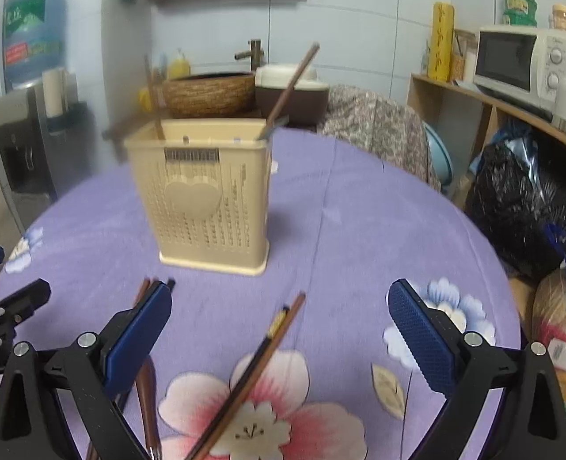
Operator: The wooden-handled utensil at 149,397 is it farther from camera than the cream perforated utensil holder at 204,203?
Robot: No.
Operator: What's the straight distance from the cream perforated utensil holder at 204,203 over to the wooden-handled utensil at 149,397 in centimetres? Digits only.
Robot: 18.5
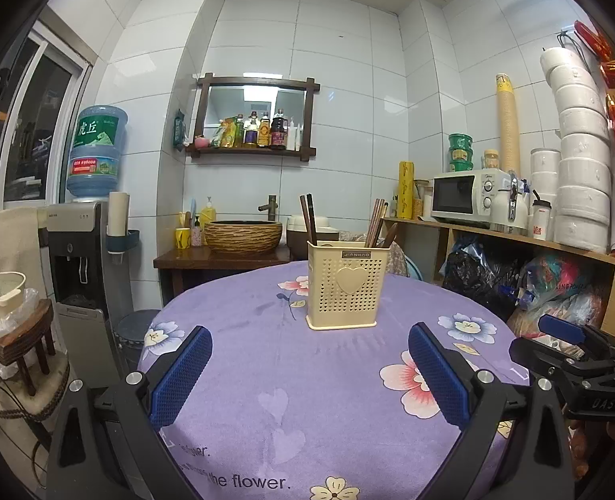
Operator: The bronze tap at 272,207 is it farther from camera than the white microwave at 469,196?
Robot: Yes.
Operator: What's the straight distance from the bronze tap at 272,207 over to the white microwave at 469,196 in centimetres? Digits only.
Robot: 102.3
